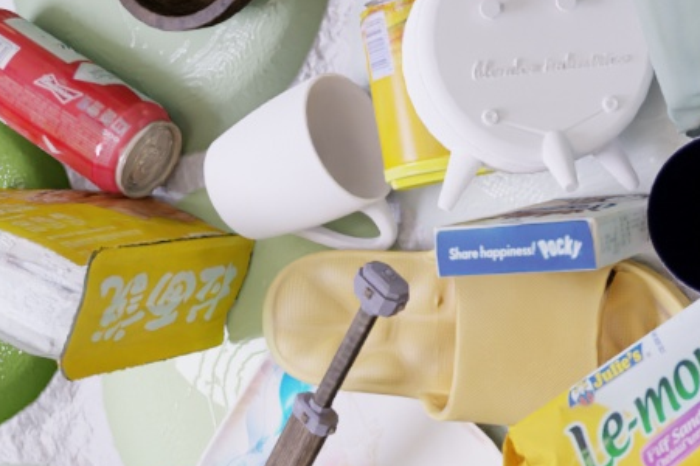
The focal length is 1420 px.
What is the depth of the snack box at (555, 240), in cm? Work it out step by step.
Endpoints: (435, 243), (647, 229)
True size: about 10.7 cm
Size in pixels = sqrt((647 - 435)^2 + (243 - 229)^2) = 212 px
Depth = focal length * true size / size in pixels = 1420 * 10.7 / 212 = 71.7 cm
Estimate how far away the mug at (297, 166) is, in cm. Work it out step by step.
Endpoints: (206, 195), (377, 129)
True size: about 10.9 cm
Size in pixels = sqrt((377 - 206)^2 + (195 - 129)^2) = 183 px
Depth = focal length * true size / size in pixels = 1420 * 10.9 / 183 = 84.6 cm
